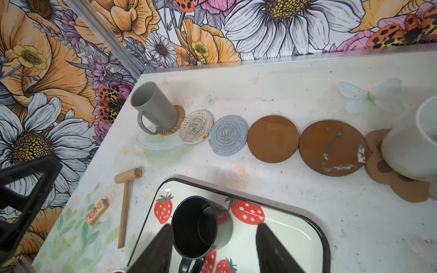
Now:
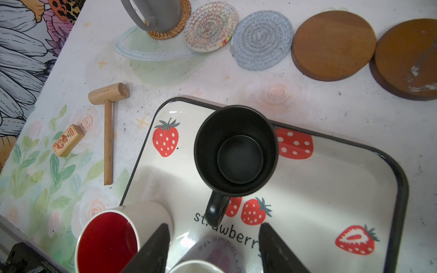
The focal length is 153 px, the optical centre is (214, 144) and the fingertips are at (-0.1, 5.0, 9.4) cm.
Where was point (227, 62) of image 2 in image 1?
[207, 150]
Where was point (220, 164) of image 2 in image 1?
[199, 230]
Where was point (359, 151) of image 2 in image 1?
[294, 218]
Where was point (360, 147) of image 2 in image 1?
[294, 215]
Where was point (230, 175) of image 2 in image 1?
[206, 239]
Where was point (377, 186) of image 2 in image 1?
[310, 247]
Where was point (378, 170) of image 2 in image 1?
[310, 234]
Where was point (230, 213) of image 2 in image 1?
[206, 271]
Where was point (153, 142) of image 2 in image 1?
[155, 212]
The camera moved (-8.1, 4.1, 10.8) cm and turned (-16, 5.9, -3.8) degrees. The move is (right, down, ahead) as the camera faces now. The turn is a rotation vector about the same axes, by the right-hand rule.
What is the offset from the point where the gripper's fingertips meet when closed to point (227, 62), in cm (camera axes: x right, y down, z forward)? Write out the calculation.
In image 1: (207, 150)
Lens distortion: small, but non-square pixels can throw off triangulation
Depth ≈ 27.7 cm
Right of the camera ≈ 2.5 cm
Down from the camera ≈ -13.9 cm
From the fingertips = (right, down, depth) - fingertips = (2.5, -13.9, 27.7) - (-0.1, 5.0, 9.4) = (2.6, -18.9, 18.3) cm
Between the fingers? no
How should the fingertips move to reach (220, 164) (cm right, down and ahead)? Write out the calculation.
In image 1: (199, 230)
Lens distortion: small
Without the rotation = (199, 230) rotated by (16, -5.9, 3.8) degrees = (181, 180)
Disparity in x = 181 - 220 = -39 px
Pixels from centre = 181 - 214 = -33 px
Depth = (focal length × move right - pixels from centre × move ahead) / disparity = (153 × (-8.1) - (-33) × 10.8) / (-39) = (-1239.3 - (-356.4)) / (-39) = -882.9 / (-39) = 22.6 cm
Right of the camera ≈ 0.9 cm
Down from the camera ≈ 2.8 cm
From the fingertips = (right, down, depth) - fingertips = (0.9, 2.8, 22.6) - (-0.1, 5.0, 9.4) = (1.0, -2.2, 13.2) cm
Between the fingers? no
